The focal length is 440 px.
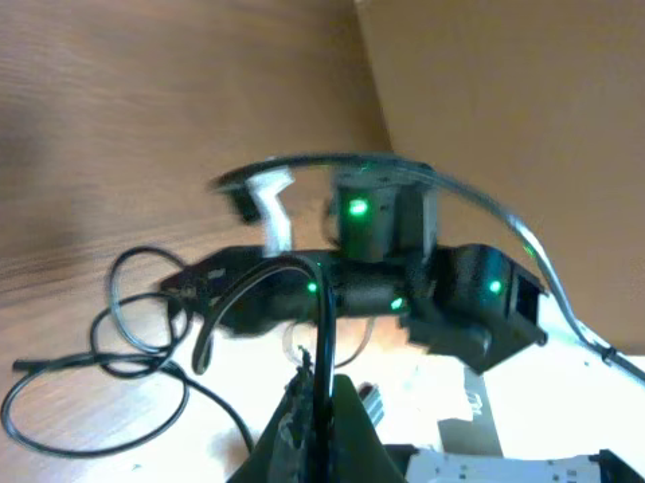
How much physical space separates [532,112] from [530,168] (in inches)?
4.21

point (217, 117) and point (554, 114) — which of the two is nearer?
point (217, 117)

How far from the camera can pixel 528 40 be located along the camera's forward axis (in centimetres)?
80.0

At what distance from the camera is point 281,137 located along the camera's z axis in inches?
26.11

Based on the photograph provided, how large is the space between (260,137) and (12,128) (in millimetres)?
312

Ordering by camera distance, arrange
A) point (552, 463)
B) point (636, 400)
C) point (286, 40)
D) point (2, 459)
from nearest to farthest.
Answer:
point (636, 400)
point (2, 459)
point (552, 463)
point (286, 40)

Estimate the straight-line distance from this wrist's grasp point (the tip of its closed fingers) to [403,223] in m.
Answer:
0.203

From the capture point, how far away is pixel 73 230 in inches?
15.50

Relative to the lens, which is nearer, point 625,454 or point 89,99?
point 625,454

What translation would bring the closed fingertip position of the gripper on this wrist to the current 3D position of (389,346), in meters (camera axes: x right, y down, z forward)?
(0.127, 0.168, 0.737)

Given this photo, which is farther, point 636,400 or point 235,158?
point 235,158

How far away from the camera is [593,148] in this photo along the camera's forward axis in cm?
78.0

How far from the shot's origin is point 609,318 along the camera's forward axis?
0.818m

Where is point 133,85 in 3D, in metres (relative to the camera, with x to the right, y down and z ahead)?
(-0.202, -0.168, 0.469)

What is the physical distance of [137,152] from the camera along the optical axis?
46.0 centimetres

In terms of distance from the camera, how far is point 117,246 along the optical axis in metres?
0.426

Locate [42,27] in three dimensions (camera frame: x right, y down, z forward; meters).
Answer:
(-0.256, -0.196, 0.400)

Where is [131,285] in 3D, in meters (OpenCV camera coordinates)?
(-0.188, 0.043, 0.431)

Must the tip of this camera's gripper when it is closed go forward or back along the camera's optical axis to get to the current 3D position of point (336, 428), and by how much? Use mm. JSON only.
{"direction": "back", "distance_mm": 27}

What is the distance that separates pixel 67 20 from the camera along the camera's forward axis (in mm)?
420

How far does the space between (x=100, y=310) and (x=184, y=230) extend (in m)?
0.129

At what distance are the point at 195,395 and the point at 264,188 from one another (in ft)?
0.852

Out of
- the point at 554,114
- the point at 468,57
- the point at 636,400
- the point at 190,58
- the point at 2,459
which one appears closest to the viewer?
the point at 636,400

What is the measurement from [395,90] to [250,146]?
1.583 ft

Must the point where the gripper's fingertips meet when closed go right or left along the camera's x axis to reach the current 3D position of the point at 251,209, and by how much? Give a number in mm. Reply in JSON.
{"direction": "left", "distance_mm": 56}

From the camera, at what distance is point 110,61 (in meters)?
0.450

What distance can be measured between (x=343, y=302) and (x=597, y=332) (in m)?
0.741
